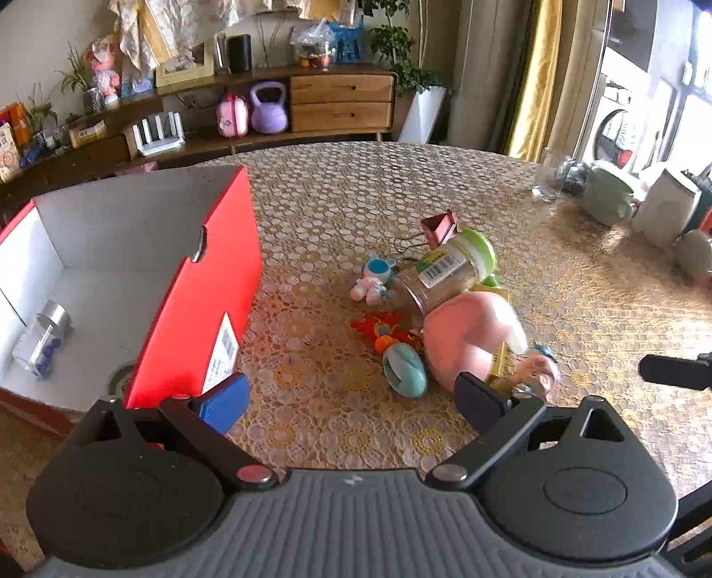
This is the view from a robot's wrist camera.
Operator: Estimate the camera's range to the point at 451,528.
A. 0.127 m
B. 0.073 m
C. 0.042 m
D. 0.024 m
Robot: C. 0.042 m
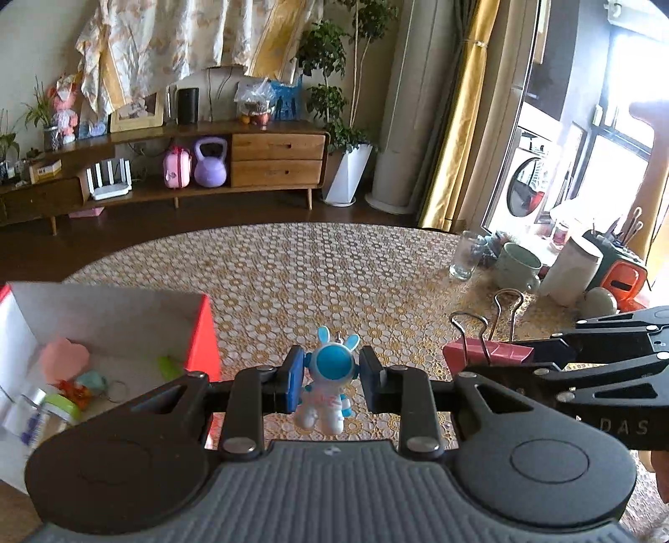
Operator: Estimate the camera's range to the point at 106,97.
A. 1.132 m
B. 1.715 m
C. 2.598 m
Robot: A. 1.132 m
